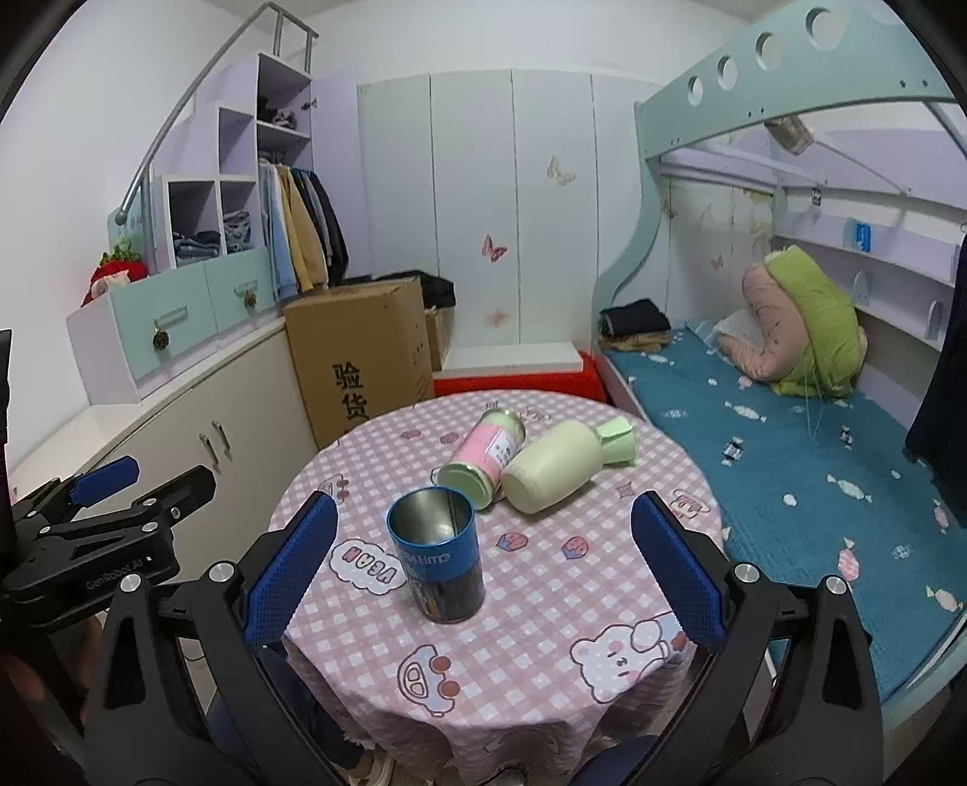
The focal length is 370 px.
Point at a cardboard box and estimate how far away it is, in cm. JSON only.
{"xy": [438, 317], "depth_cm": 162.1}
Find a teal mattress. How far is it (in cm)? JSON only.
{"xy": [797, 484], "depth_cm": 69.4}
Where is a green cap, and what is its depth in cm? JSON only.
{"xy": [616, 435], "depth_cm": 44.1}
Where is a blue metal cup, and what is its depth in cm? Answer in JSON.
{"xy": [431, 525], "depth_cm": 27.6}
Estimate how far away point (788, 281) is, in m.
1.093
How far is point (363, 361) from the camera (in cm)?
120.9
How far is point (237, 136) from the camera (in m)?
0.957
